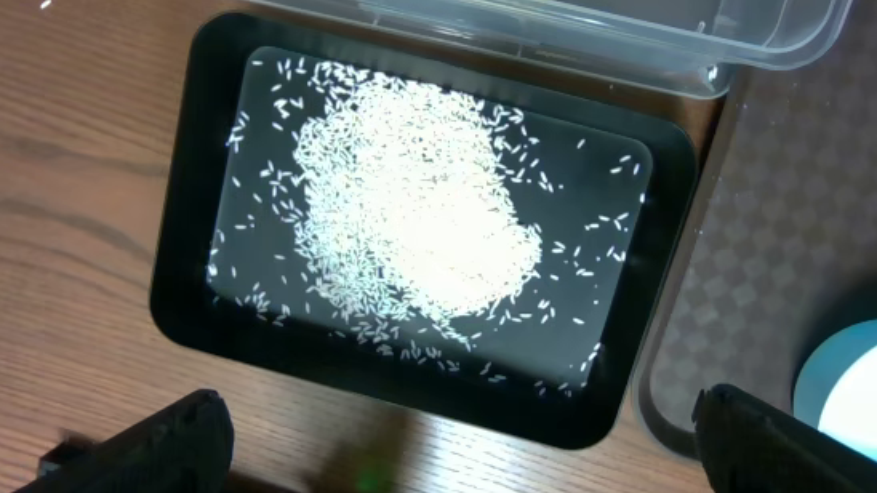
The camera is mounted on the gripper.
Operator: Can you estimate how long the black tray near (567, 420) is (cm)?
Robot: 28.3 centimetres.
